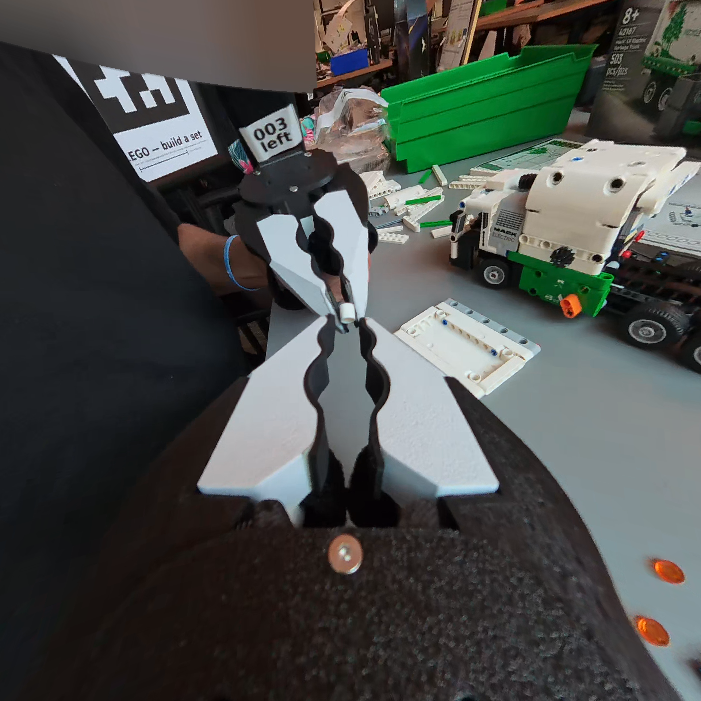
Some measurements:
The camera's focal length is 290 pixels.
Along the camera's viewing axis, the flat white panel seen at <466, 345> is 0.23 m out.
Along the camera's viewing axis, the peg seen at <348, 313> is 0.15 m out.
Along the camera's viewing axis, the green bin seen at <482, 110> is 0.45 m out.
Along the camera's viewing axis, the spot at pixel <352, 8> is 2.72 m out.
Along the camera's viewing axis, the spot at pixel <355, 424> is 0.20 m out.
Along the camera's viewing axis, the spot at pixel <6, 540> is 0.13 m out.
